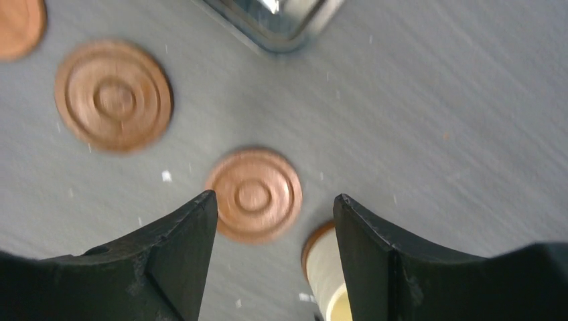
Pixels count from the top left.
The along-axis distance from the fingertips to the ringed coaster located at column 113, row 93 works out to 0.152 m.
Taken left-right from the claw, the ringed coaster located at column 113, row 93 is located 0.160 m to the left.
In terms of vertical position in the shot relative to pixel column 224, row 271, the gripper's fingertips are further up.
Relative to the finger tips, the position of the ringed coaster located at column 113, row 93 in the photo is higher.
